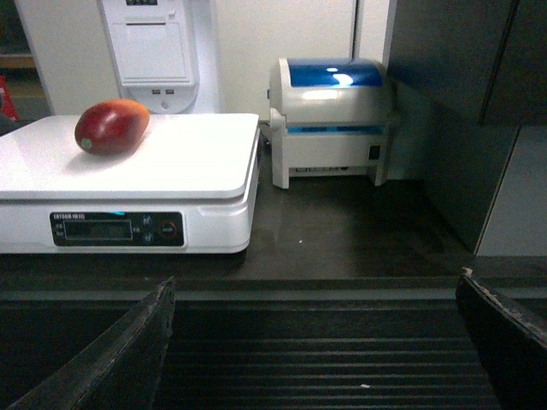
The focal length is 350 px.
end effector tip to the scale distance (cm): 30.3
